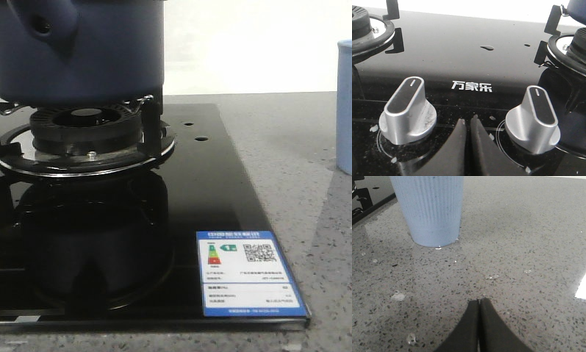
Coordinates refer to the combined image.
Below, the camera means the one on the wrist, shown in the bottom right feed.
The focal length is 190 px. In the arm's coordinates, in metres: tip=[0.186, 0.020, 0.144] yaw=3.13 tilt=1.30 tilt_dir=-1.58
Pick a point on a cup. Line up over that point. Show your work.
Cup: at (427, 205)
Spot straight below the gripper: (481, 343)
Offset right in the picture: about -0.049 m
Offset up in the picture: about 0.105 m
Picture right, in the arm's axes = (cos(yaw), sin(yaw)) = (cos(3.13), sin(3.13)) = (-1.000, 0.012)
Picture up, in the arm's axes = (-sin(yaw), cos(yaw)) = (-0.012, -1.000)
Move = offset right * picture right + offset up * picture up = -0.049 * (-1.000, 0.012) + 0.105 * (-0.012, -1.000) = (0.048, -0.106) m
Target = tip + move = (0.186, 0.020) + (0.048, -0.106) = (0.234, -0.086) m
Distance to move = sqrt(0.048^2 + (-0.106)^2) = 0.116 m
Already lined up (within 0.02 m)? 0.116 >= 0.02, so no
